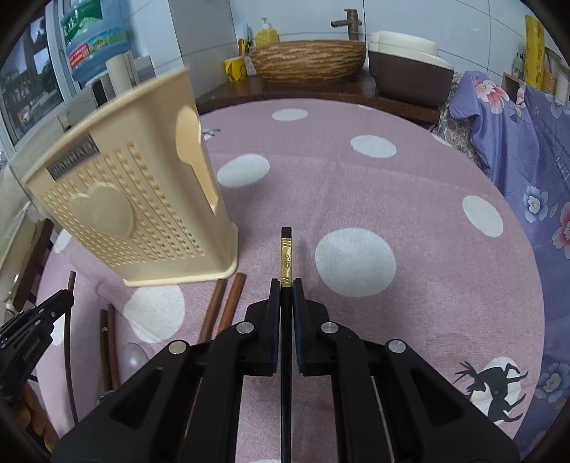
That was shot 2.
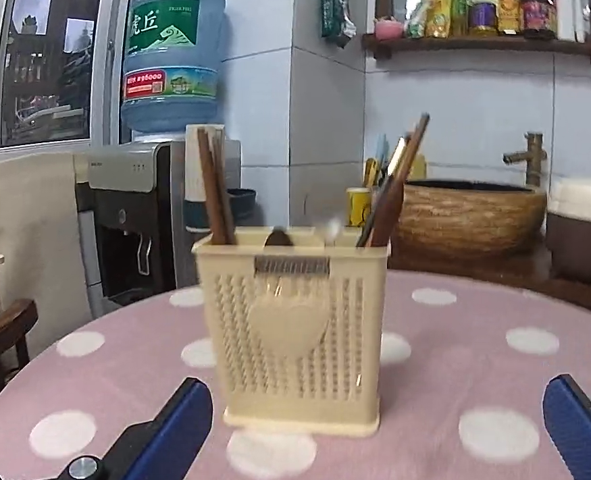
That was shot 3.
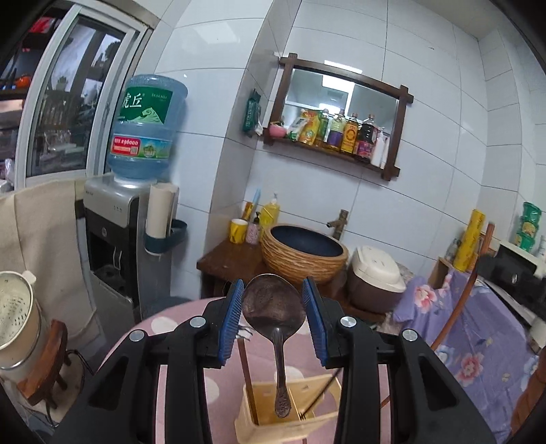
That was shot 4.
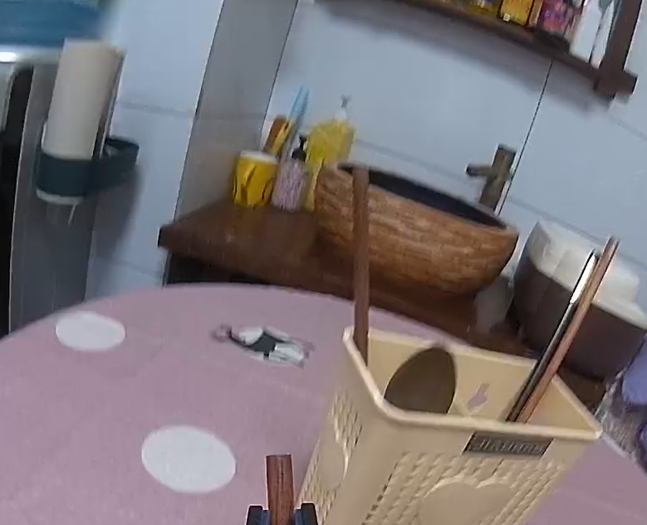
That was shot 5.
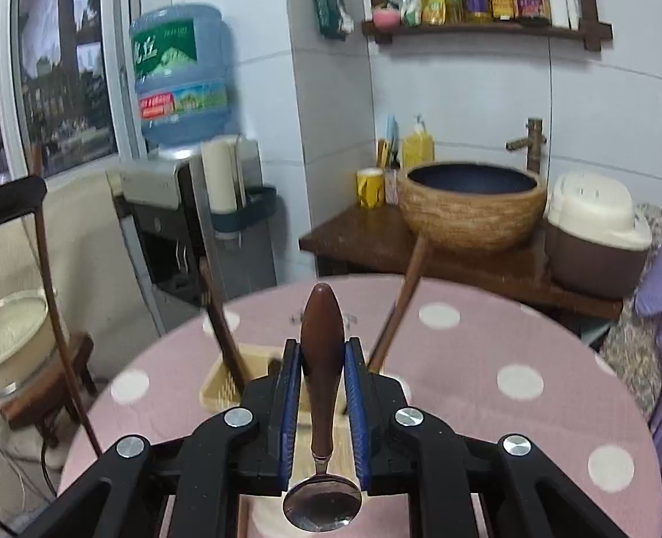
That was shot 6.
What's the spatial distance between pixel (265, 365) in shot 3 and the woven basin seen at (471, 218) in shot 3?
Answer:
0.590 m
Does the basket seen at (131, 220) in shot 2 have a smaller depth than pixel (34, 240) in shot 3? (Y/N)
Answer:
Y
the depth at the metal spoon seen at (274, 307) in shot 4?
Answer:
0.112 m
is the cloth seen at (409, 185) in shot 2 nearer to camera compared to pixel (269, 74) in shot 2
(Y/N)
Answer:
Y
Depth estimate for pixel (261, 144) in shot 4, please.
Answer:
1.078 m
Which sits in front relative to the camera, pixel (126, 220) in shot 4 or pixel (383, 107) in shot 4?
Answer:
pixel (126, 220) in shot 4
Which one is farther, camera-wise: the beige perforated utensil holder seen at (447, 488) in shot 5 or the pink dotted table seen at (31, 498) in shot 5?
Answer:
the pink dotted table
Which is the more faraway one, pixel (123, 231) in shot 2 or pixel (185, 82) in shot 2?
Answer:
pixel (123, 231) in shot 2
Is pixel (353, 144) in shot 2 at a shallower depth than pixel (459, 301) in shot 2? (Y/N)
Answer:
N
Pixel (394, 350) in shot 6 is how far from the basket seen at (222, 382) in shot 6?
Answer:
0.296 m
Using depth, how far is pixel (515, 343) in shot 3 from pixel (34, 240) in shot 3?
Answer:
1.074 m
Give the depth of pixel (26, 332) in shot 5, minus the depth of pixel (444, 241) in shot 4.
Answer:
-0.572 m
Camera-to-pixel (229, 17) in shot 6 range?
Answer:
0.782 m
